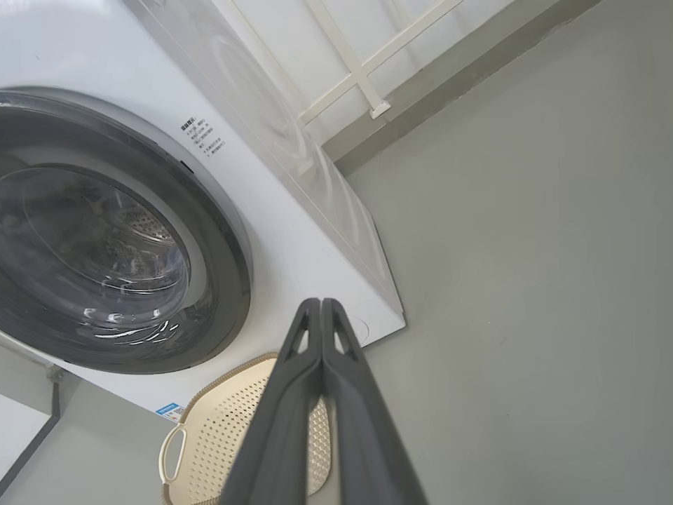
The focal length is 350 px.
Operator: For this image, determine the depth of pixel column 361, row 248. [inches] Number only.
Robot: 23.7
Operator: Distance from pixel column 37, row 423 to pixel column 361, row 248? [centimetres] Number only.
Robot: 172.0
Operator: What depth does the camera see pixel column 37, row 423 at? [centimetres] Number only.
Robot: 136.3
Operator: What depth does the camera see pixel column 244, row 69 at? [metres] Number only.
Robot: 0.565
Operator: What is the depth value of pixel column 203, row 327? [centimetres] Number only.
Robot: 52.4
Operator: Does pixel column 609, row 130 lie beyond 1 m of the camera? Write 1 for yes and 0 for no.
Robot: 0
